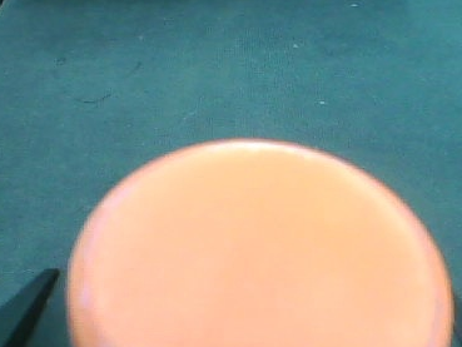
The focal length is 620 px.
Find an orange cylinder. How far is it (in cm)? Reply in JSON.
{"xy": [262, 302], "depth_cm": 7.5}
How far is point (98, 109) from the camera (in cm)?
69.0
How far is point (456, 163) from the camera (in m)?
0.60
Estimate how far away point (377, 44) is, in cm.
76.2
